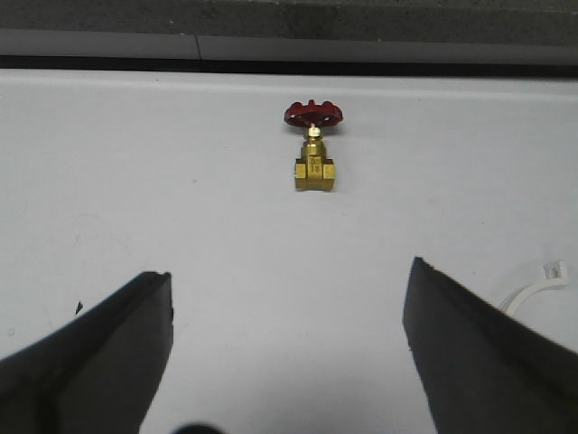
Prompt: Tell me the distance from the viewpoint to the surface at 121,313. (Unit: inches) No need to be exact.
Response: 4

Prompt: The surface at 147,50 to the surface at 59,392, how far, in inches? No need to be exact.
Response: 16

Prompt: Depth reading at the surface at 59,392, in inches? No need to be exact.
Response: 3

